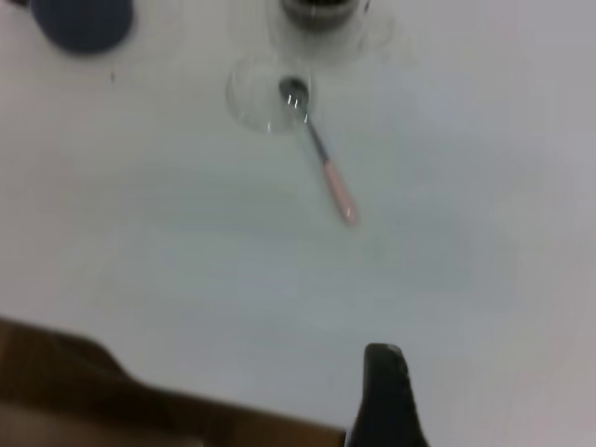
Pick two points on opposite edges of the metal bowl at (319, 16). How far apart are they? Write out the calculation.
True span ≈ 6.0 cm
Opposite edges: (288, 16), (351, 16)
Span in the image = 351 - 288 = 63 px
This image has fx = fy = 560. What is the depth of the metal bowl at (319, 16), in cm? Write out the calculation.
Distance from the camera = focal length * true span / span in the image = 560 * 6.0 / 63 = 53.3 cm
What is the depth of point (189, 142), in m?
0.52
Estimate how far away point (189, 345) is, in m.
0.46
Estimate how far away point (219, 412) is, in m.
0.44
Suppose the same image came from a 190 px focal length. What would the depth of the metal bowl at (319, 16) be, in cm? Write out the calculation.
Distance from the camera = focal length * true span / span in the image = 190 * 6.0 / 63 = 18.1 cm
